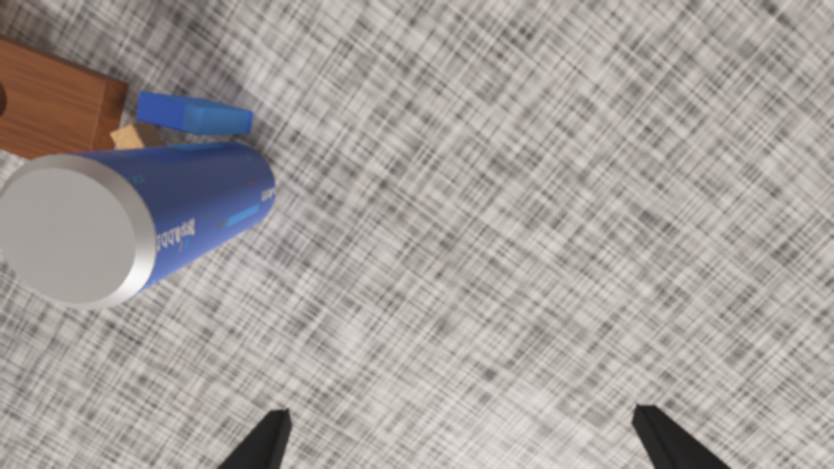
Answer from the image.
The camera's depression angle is 76°.
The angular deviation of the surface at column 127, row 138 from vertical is 90°.
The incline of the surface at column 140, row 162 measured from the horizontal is 90°.
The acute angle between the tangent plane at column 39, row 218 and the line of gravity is 90°.
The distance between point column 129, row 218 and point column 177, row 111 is 3.2 inches.
